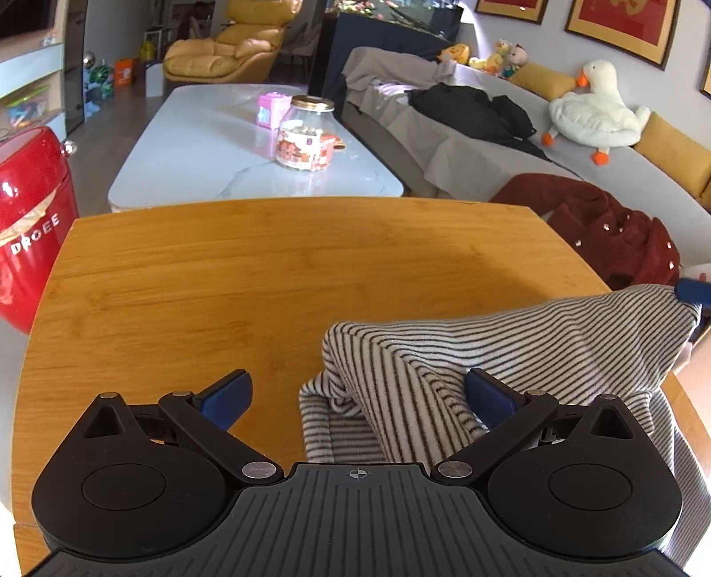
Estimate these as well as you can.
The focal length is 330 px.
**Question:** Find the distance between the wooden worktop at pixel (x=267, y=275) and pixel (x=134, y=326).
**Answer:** 100 millimeters.

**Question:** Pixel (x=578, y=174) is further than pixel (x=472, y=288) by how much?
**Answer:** 911 millimeters.

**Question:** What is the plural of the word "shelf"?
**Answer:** Shelves

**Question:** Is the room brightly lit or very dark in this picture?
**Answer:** Brightly lit

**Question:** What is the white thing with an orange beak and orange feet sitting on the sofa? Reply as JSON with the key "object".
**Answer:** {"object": "plush duck or goose toy"}

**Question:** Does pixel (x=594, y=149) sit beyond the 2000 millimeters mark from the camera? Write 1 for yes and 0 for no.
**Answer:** 0

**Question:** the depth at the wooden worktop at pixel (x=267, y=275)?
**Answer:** 230 millimeters.

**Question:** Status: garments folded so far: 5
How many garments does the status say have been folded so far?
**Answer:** The status says 5 garments have been folded so far.

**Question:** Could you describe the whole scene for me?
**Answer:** A black gripper with blue-tipped fingers is at a wooden table in a living room, with a striped black-and-white cloth in front of it. Behind the table are a white table with a jar on it, a tan armchair, and a grey sofa holding clothes, cushions and plush toys. Framed pictures hang on the wall above the sofa.

